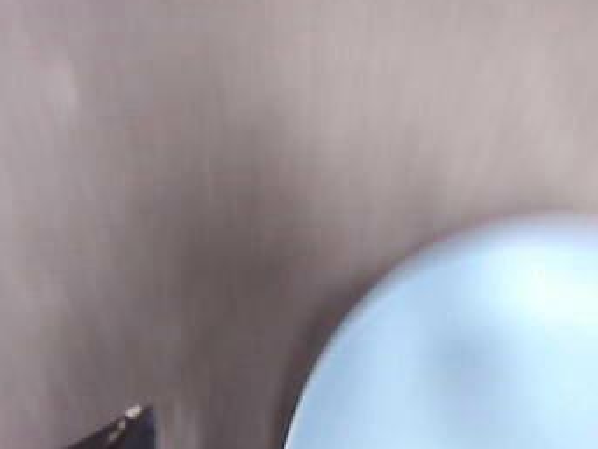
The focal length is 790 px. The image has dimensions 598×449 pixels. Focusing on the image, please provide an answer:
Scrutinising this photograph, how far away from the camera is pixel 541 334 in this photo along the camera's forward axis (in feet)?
0.95

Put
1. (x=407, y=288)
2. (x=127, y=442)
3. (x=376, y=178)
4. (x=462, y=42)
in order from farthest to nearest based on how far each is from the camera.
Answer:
(x=462, y=42)
(x=376, y=178)
(x=407, y=288)
(x=127, y=442)

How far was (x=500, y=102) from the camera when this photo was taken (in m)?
0.34

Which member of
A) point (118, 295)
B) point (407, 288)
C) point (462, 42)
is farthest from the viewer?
point (462, 42)

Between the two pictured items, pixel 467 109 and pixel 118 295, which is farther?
pixel 467 109

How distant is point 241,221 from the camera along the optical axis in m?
0.32

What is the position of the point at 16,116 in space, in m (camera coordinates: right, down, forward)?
(-0.110, -0.042, 0.335)

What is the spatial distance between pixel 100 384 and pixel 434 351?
0.12 meters

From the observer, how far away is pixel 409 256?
31.0cm

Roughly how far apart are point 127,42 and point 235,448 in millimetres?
177

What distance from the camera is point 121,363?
29.1cm

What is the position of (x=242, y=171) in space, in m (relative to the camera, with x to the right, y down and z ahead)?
(-0.022, -0.021, 0.326)

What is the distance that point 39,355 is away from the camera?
292 mm

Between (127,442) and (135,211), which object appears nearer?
(127,442)

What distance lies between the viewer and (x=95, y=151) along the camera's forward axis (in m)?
0.33

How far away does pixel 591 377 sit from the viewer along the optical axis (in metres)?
0.28

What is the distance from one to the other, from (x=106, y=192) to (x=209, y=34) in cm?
8.5

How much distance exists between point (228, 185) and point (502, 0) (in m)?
0.16

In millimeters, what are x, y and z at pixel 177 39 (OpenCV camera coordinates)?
(-51, -78, 353)

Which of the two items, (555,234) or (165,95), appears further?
(165,95)

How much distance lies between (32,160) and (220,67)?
8.4cm

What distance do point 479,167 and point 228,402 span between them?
5.52 inches

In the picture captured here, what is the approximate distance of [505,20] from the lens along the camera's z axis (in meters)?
0.36
